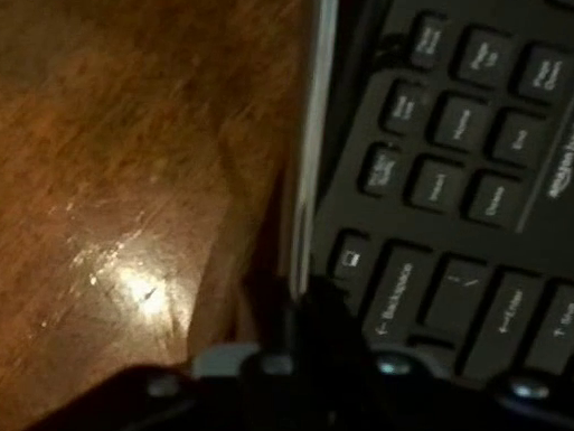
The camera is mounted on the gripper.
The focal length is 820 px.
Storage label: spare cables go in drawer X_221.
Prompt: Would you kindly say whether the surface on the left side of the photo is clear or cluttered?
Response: Clear.

Prompt: How far away does the spot at (440, 190) sit from the point where this was shot?
Response: 25.6 cm

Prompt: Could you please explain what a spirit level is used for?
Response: A spirit level is used to check whether a surface is perfectly horizontal or vertical.

Prompt: Quick one: depth of the spot at (319, 50)?
Response: 16.6 cm

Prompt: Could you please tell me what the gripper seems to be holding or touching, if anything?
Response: It seems to be holding or touching a thin, silvery-grey, strip-like object.

Prompt: Calculate the distance from the spot at (449, 255) to the spot at (319, 50).
Response: 11.6 cm

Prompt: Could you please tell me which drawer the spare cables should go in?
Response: Drawer X_221.

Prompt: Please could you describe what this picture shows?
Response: A close, slightly blurry view shows a shiny brown surface on the left, part of a black keyboard on the right, a thin greyish strip between them, and dark gripper parts along the bottom.

